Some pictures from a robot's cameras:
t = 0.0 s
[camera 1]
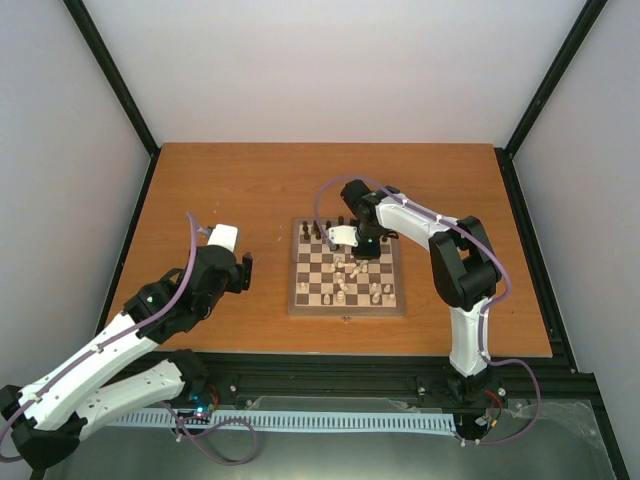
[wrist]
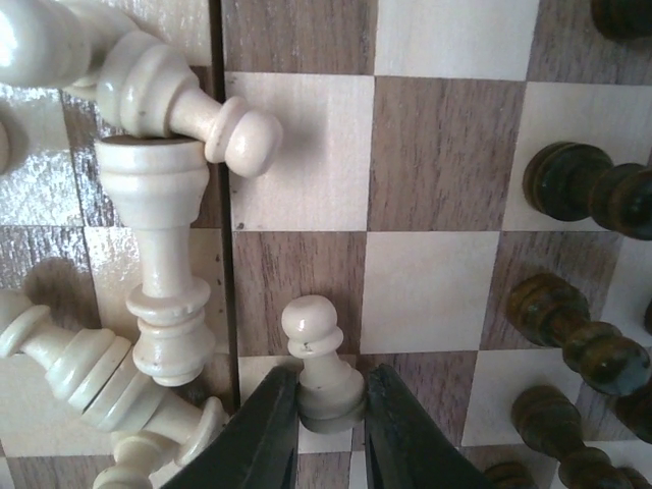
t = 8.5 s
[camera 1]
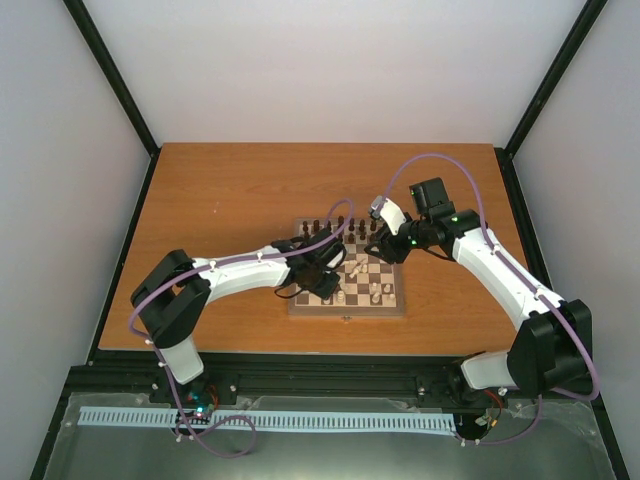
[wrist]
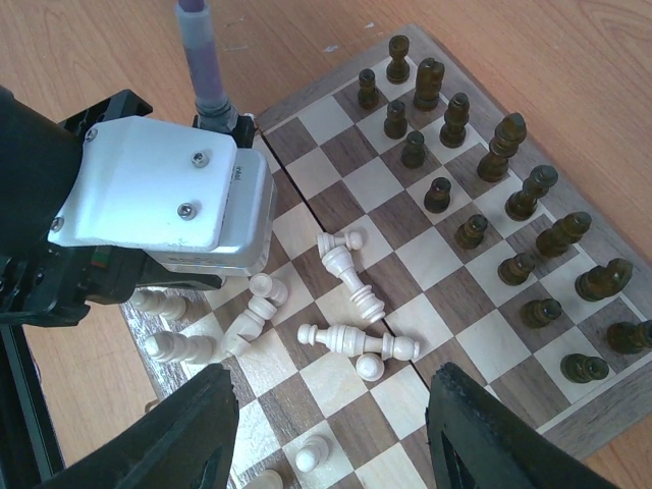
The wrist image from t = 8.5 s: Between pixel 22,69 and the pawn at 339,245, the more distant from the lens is pixel 22,69.
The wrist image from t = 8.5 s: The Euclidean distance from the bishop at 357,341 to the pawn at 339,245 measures 5.8 cm.
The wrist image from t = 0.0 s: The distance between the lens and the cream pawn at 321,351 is 8.4 cm.
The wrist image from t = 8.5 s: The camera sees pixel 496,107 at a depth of 26.9 cm.
